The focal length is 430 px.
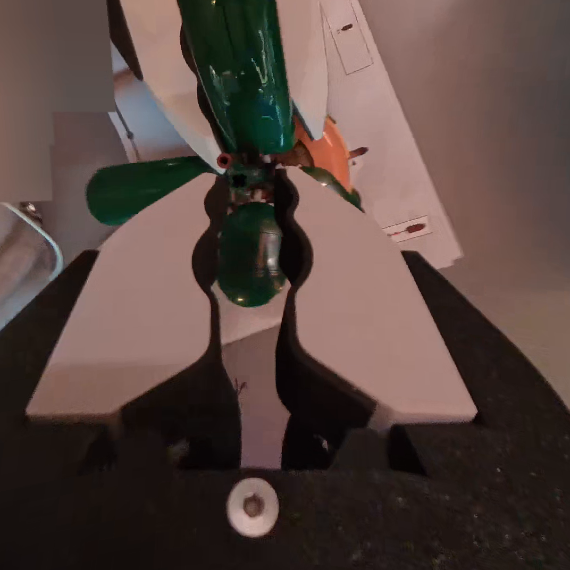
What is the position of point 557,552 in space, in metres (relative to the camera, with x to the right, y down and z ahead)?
(0.031, 0.029, 0.057)

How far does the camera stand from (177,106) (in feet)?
0.556

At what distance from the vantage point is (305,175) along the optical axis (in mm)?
118

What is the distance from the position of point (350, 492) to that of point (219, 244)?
14.2 centimetres

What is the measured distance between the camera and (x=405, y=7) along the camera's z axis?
9.53 inches

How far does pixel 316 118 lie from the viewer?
0.555 feet

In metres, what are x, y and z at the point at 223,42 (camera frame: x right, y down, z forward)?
(-0.020, -0.077, 0.123)

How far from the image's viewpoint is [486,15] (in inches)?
9.43

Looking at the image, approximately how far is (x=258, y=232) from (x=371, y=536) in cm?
14.0

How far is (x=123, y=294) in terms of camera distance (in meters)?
0.082

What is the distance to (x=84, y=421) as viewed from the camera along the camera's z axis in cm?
6.4

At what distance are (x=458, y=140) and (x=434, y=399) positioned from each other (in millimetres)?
232

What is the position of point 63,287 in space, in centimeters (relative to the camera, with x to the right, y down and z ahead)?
(-4.4, 0.0, 8.2)

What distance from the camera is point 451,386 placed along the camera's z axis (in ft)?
0.238

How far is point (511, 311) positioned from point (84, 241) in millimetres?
289

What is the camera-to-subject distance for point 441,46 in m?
0.246
